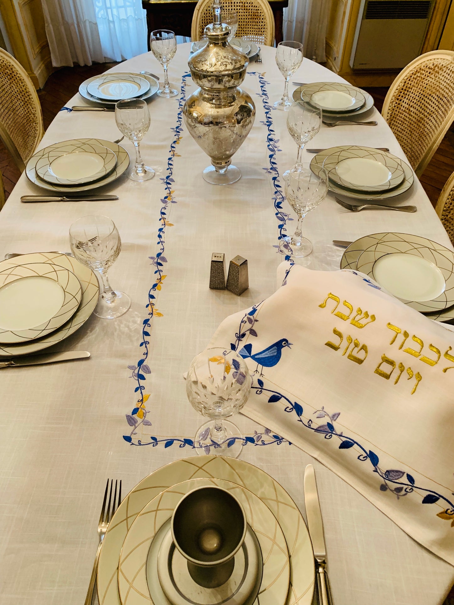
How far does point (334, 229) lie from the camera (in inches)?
41.9

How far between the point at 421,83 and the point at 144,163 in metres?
1.04

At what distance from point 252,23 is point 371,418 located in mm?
2073

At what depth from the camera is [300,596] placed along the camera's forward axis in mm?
505

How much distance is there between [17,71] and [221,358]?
142cm

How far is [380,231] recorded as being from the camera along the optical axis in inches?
41.4

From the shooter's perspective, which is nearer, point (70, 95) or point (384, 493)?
point (384, 493)

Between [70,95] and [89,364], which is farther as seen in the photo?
[70,95]

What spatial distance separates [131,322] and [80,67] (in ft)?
11.4

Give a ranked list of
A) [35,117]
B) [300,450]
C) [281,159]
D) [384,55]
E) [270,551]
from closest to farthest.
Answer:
[270,551] < [300,450] < [281,159] < [35,117] < [384,55]

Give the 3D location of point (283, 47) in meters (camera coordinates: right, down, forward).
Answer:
(0.18, -0.83, 1.48)

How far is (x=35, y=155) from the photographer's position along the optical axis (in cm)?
122

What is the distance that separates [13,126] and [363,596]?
1658mm

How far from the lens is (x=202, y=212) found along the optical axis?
44.3 inches

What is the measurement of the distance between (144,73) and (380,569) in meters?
1.67

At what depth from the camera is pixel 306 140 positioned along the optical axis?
1.24m

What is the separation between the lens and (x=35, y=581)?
0.55m

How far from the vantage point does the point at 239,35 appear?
7.07 feet

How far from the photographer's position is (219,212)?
1.12 m

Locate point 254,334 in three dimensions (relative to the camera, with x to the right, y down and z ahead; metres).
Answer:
(0.05, 0.05, 0.77)

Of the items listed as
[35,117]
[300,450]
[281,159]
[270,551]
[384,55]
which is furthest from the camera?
[384,55]

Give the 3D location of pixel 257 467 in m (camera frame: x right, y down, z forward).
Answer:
(0.04, 0.22, 0.60)

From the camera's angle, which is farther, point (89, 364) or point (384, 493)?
point (89, 364)
